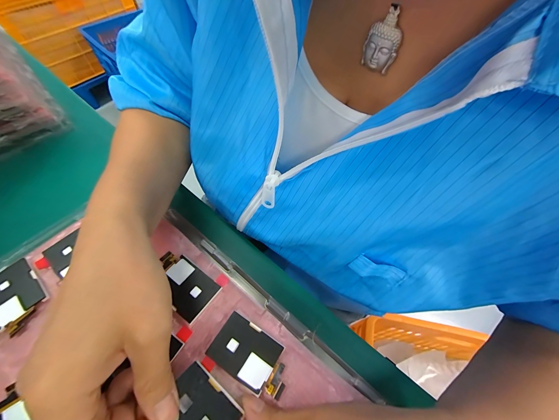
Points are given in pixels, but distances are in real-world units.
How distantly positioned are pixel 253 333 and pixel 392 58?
0.679 ft

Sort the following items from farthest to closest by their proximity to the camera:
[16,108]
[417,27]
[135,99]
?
1. [16,108]
2. [135,99]
3. [417,27]

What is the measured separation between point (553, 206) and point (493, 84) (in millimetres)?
81

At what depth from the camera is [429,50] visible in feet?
0.448

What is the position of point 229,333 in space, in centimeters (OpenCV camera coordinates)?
(-3.7, 9.1, 18.1)

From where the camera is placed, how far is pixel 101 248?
0.134 metres

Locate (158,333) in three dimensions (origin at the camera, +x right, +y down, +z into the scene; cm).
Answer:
(-6.6, 6.7, 13.3)

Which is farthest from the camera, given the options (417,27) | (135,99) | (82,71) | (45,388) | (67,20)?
(82,71)

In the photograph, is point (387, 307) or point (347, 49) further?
point (387, 307)

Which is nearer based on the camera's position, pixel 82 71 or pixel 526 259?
pixel 526 259

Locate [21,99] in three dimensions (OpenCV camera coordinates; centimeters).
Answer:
(-30.7, -13.1, 29.1)

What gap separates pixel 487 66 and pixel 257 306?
19.7 cm

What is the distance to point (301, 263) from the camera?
236mm

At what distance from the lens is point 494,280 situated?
161 mm

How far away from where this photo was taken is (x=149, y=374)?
0.135 m

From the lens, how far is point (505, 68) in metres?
0.094

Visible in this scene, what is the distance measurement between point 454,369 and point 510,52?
0.824 meters

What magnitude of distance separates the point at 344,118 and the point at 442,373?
76.3 centimetres

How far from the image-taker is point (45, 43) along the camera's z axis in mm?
1074

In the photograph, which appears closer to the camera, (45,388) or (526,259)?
(45,388)

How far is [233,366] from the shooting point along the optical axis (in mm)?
171

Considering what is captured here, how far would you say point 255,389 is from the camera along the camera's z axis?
16.4 cm

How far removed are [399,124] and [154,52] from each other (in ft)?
0.697
